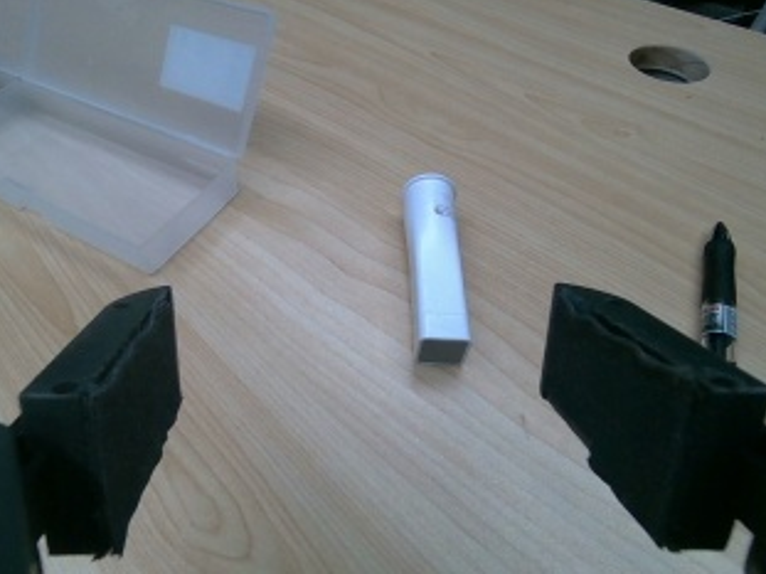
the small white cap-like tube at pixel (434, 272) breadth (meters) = 0.021
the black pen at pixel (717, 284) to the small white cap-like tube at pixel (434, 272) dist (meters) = 0.122
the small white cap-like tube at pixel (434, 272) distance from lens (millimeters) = 214
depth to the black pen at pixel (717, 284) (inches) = 8.8
